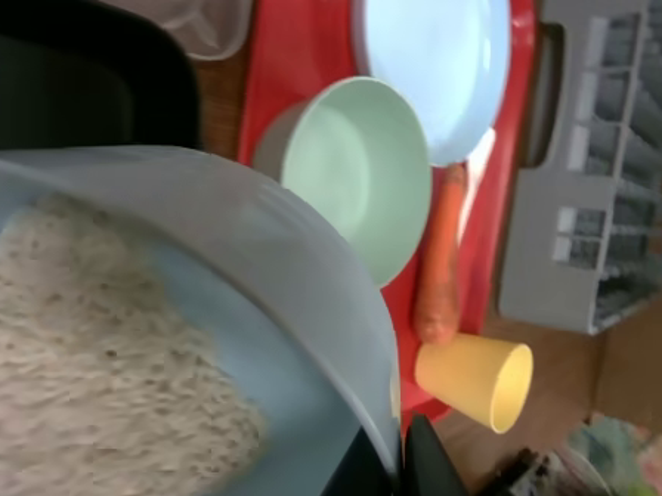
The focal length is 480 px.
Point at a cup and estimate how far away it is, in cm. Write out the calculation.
Location: (475, 371)
Edge pixels: (416, 371), (528, 392)
Size in the image = √((528 − 416)² + (392 − 371)²) = 114 px
Real size ≈ 10.2 cm
Distance from the camera = focal length × real size ÷ size in the image = 480 × 10.2 ÷ 114 = 42.9 cm
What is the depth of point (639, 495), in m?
2.21
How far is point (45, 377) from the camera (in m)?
0.11
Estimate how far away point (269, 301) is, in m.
0.07
